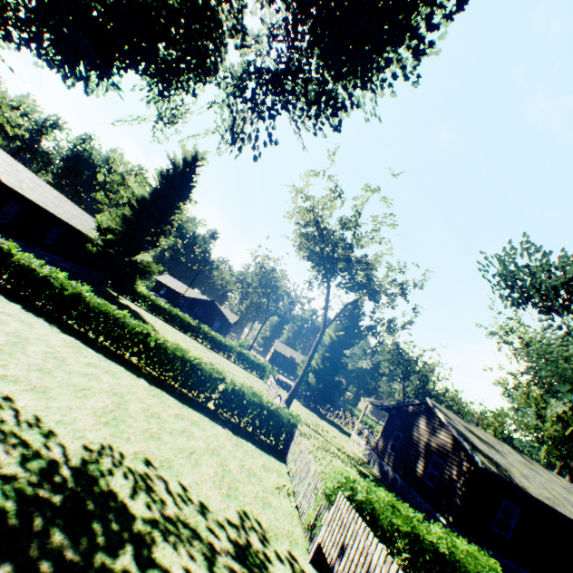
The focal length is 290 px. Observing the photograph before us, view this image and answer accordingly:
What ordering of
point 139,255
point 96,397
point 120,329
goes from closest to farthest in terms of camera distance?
point 96,397 → point 120,329 → point 139,255

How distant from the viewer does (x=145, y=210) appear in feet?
106

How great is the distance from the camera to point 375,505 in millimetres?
8133

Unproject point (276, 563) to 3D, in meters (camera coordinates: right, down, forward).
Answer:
(-0.24, 6.35, 6.67)

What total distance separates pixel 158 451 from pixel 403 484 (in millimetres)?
18192

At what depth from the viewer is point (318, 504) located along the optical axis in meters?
8.50

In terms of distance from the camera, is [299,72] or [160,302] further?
[160,302]

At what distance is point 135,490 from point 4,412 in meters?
3.33

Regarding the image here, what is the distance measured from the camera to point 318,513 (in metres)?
8.17

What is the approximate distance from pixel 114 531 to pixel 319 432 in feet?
73.9

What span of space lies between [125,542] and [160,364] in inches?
390

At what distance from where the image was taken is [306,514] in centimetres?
878

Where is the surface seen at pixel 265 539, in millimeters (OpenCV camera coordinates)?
(-539, 6337, 7278)

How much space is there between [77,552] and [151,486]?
2423mm

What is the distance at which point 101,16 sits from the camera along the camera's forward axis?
975 centimetres

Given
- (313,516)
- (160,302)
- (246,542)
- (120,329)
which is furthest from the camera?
(160,302)

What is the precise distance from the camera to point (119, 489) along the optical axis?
6.13 m

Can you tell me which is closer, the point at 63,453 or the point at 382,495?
the point at 63,453

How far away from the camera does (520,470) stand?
17075 mm

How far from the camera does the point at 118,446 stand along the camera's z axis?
7.49 meters

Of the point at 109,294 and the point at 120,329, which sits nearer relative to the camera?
the point at 120,329

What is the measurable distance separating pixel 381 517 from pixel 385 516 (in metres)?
0.26

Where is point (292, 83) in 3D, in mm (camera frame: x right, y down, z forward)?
(193, -6911, 9868)
